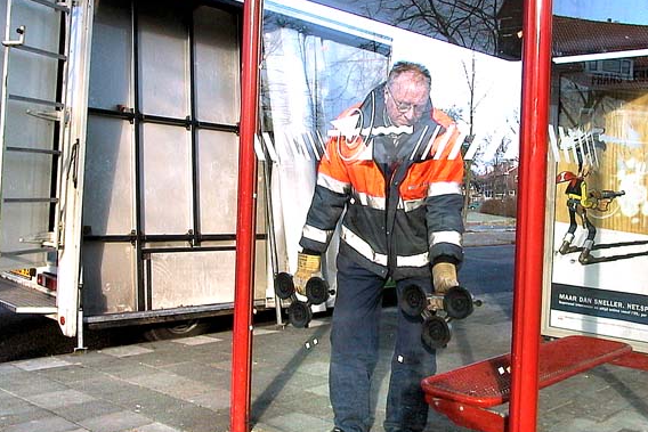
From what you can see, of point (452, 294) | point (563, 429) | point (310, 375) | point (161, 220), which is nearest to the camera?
point (452, 294)

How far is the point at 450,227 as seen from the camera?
387cm

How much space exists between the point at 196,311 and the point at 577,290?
143 inches

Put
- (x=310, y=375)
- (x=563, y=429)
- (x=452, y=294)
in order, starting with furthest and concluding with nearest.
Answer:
(x=310, y=375)
(x=563, y=429)
(x=452, y=294)

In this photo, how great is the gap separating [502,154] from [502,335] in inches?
179

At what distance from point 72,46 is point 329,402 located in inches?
144

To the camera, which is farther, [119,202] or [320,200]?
[119,202]

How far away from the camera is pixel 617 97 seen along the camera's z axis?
20.6 ft

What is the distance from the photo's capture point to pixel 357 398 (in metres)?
4.24

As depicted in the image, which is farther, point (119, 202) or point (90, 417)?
point (119, 202)

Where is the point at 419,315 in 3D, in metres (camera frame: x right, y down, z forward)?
(0.52, 0.54, 3.96)

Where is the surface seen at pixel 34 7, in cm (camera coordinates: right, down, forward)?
(-240, -174, 615)

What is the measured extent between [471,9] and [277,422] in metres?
2.82

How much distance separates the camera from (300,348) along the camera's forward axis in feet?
23.1

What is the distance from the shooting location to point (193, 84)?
7.60m

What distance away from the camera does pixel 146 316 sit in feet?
22.3

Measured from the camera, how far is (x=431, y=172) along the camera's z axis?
3965 millimetres

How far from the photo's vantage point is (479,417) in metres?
3.45

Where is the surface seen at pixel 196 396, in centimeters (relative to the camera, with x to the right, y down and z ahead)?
(-91, 129, 532)

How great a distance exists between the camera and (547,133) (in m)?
3.07

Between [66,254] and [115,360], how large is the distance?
3.32 feet

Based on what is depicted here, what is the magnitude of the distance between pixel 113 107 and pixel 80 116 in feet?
2.68

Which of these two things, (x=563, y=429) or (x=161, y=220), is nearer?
(x=563, y=429)
